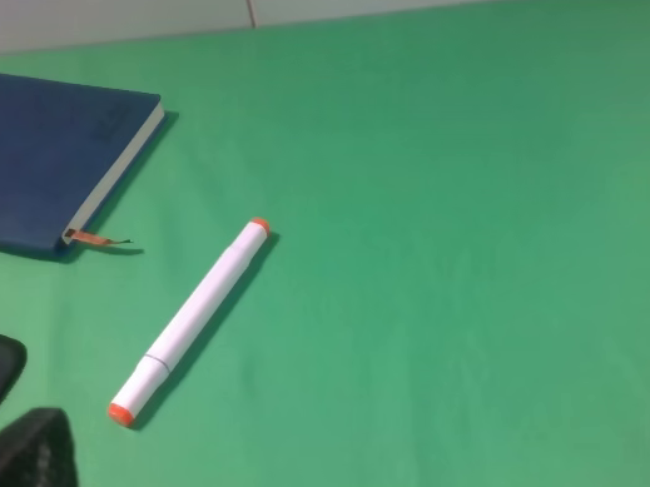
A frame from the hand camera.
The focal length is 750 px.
<question>Work out how far point (279, 298) is from the camera's viewpoint.</question>
<answer>18.0 inches</answer>
<question>Along the viewing direction, how far away is point (465, 148)?</question>
<answer>21.0 inches</answer>
<question>Point (307, 297) or point (298, 0): which one is farther away from the camera?</question>
<answer>Point (298, 0)</answer>
<question>What's the depth to point (395, 383)?</question>
<answer>16.1 inches</answer>
<question>Tell me whether point (595, 357) is closer to the camera than point (436, 149). Reply YES or NO.</question>
<answer>YES</answer>
<question>What's the spatial distance between point (465, 148) and point (307, 297)?</question>
<answer>6.6 inches</answer>
<question>Estimate the distance that separates point (395, 383) and point (595, 357).</question>
<answer>4.3 inches</answer>
